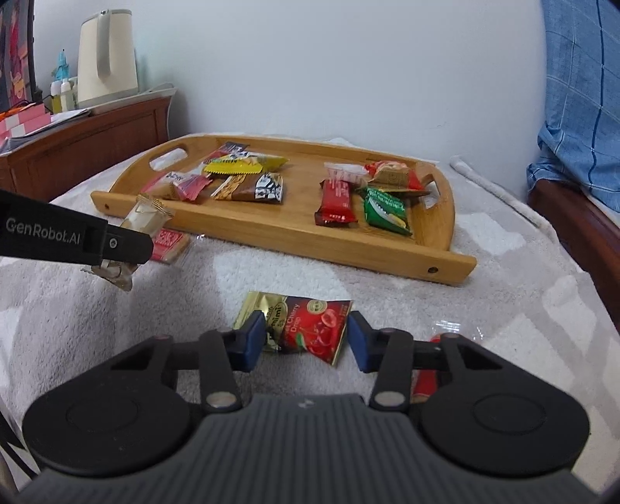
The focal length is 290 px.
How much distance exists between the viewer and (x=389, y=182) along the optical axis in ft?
0.917

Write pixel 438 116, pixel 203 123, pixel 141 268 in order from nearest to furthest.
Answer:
1. pixel 141 268
2. pixel 438 116
3. pixel 203 123

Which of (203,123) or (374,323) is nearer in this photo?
(374,323)

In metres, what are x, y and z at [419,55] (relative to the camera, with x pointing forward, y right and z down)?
(0.496, 0.247, -0.417)

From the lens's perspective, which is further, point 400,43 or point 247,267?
point 400,43

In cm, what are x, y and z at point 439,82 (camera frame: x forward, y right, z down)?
(51.6, 29.3, -36.2)

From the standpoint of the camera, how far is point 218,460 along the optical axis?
3.8cm

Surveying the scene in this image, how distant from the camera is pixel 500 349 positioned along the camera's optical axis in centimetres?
15.6

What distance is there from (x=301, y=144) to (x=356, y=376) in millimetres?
357

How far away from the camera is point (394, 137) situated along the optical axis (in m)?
0.620

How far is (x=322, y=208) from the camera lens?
0.246 m

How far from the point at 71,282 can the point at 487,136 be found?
0.770 meters

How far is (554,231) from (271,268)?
381 millimetres

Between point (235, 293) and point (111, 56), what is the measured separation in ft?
2.030

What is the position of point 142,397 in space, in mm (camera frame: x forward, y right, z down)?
(51, -37, 34)

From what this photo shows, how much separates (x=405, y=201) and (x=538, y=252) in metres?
0.178

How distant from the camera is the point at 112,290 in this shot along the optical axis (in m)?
0.186

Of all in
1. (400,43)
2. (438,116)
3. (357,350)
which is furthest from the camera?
(438,116)

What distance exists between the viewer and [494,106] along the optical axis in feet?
1.628

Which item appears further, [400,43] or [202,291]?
[400,43]

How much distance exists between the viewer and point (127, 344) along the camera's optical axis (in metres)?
0.151

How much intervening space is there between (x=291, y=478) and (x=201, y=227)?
8.80 inches

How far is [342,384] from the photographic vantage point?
14.3cm
